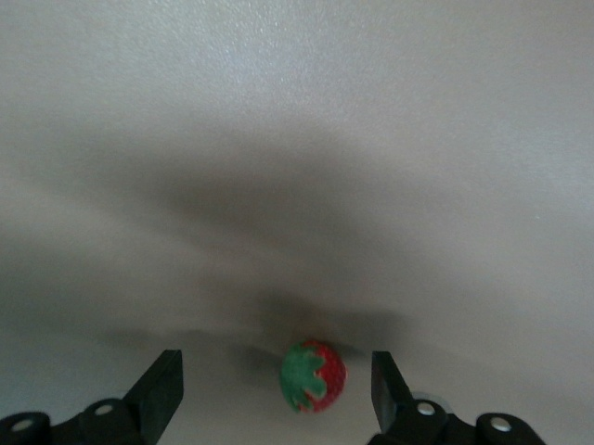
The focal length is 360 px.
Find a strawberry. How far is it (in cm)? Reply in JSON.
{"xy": [312, 371], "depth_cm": 15.3}
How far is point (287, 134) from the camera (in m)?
0.139
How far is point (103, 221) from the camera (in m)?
0.140
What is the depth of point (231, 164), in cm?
14.0
